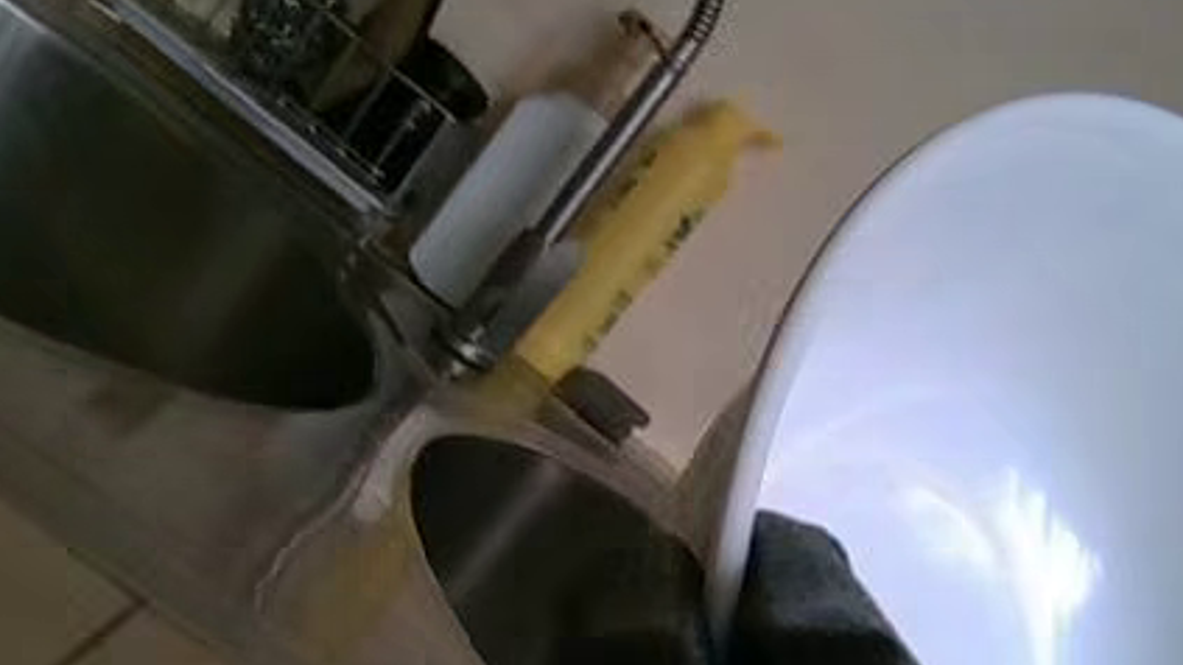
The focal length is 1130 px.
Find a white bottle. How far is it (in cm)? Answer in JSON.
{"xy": [552, 127], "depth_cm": 61.0}
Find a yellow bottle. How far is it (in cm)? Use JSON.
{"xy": [644, 222], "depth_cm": 63.2}
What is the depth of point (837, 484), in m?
0.149
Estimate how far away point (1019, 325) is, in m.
0.153
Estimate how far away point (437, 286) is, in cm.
63.3
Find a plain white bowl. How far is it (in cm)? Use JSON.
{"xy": [1092, 406], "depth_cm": 16.4}
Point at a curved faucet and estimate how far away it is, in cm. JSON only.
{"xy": [538, 264], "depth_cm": 56.6}
